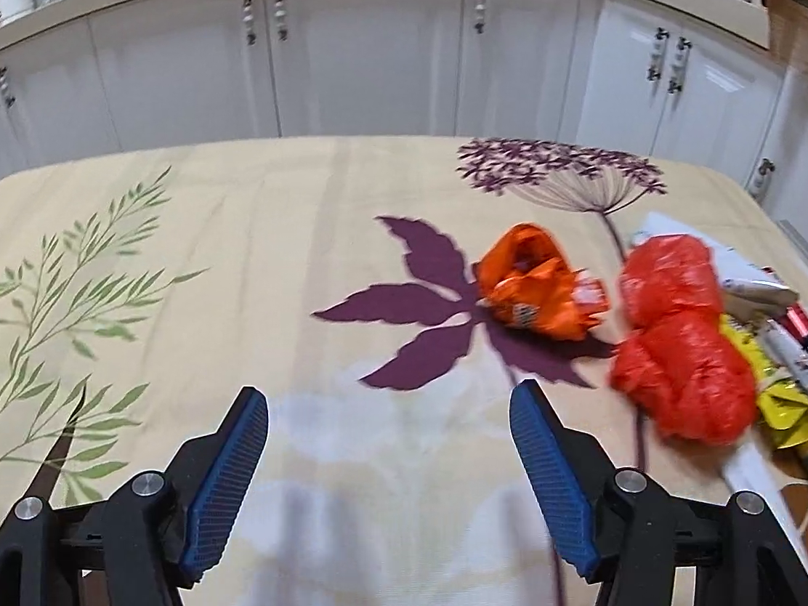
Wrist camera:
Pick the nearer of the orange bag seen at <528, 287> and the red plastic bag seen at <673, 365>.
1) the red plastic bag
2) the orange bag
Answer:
1
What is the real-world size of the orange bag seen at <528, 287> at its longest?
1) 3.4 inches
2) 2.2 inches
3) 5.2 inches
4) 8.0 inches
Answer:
2
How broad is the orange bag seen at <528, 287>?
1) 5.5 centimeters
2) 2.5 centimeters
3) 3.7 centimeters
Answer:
3
